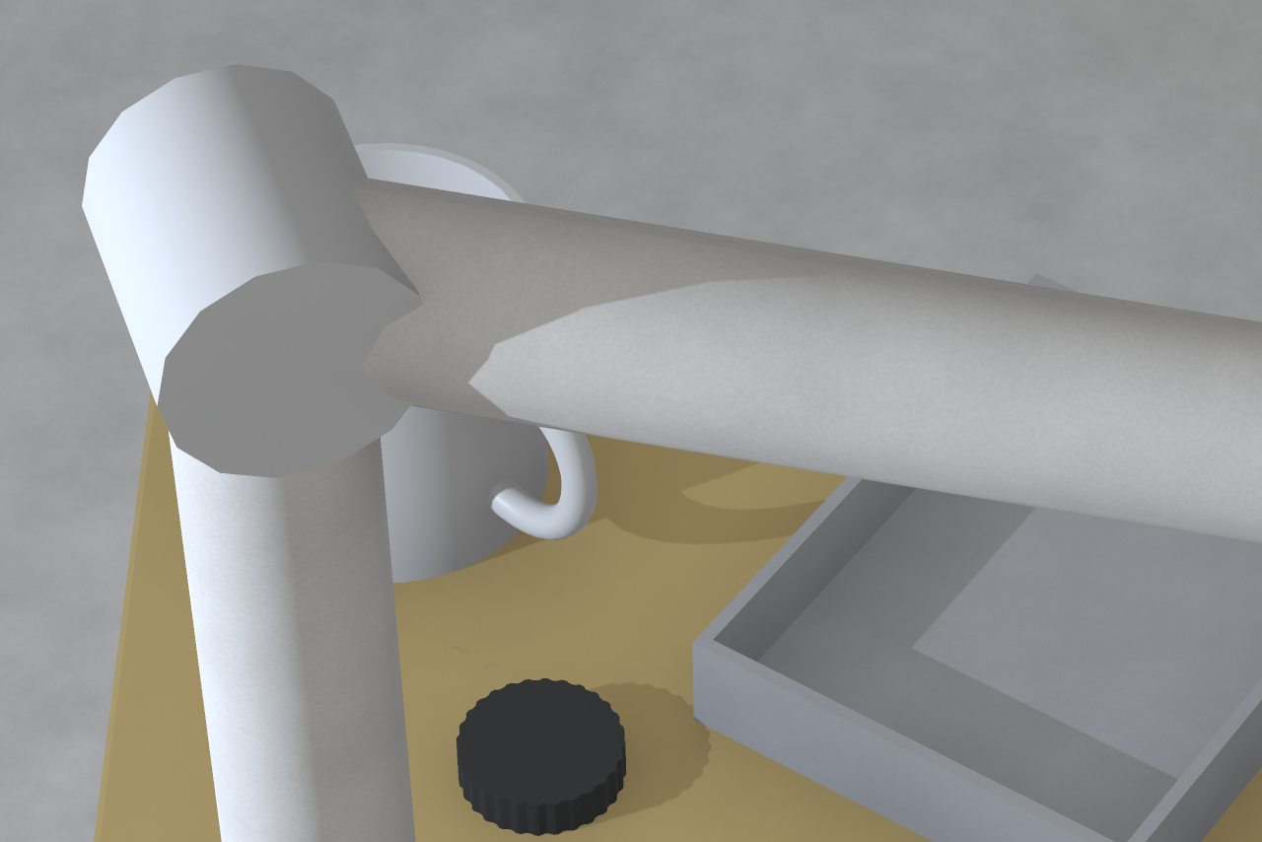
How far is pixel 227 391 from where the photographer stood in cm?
91.2

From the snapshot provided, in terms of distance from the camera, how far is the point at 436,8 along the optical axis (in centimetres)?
295.6

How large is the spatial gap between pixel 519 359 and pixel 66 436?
181.9 centimetres

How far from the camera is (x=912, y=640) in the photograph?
4.600ft

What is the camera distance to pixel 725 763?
4.512ft

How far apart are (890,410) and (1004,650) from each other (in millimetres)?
496

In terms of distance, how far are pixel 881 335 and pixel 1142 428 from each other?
5.0 cm

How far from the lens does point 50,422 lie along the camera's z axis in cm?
271.8

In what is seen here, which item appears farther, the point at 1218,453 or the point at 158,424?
the point at 158,424

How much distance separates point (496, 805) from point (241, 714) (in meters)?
0.36

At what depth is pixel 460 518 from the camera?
1415mm

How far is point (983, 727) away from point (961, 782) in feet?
0.17

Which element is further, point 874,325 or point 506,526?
point 506,526

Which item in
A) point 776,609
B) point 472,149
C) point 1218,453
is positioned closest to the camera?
point 1218,453

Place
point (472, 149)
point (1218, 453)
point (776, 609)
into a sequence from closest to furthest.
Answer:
point (1218, 453)
point (776, 609)
point (472, 149)

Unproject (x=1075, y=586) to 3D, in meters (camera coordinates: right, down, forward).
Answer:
(0.124, 0.046, 1.416)

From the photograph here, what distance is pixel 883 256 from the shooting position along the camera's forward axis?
279.8cm

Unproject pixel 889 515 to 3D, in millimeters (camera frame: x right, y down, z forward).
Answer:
(74, 27, 1435)

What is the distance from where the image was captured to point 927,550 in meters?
1.43

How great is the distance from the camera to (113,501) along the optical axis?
2.67 meters

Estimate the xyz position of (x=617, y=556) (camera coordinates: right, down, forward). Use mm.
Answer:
(-4, 38, 1431)

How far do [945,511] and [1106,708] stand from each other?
8.6 centimetres

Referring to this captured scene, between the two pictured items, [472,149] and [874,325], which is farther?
[472,149]
